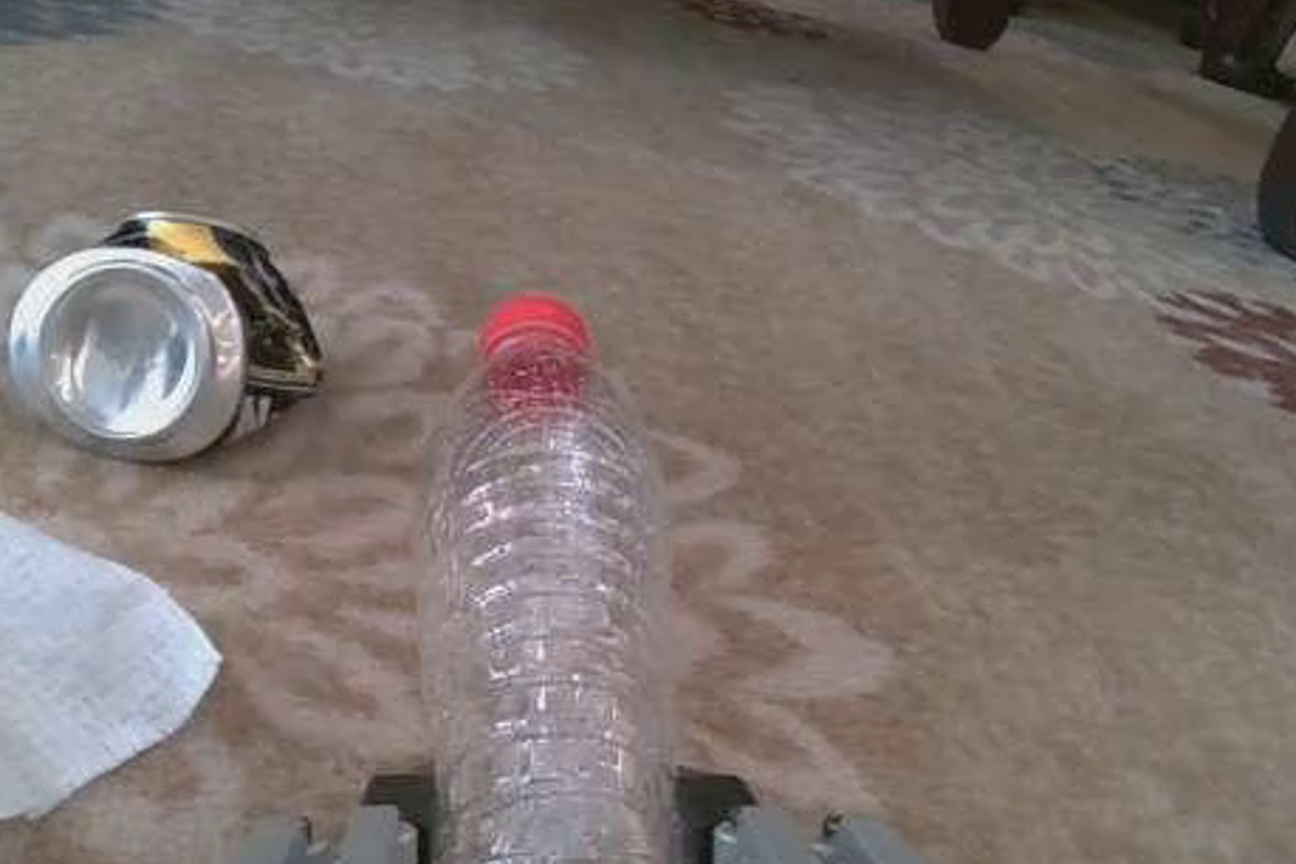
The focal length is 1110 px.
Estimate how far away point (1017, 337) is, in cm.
55.4
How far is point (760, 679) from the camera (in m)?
0.300
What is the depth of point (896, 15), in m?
1.464
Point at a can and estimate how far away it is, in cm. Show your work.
Location: (162, 340)
Opposite edges: (98, 246), (214, 443)
Size in pixels = √((214 − 98)² + (443 − 246)²) = 229 px
Real size ≈ 6.4 cm
Depth = focal length × real size / size in pixels = 1110 × 6.4 / 229 = 31.0 cm
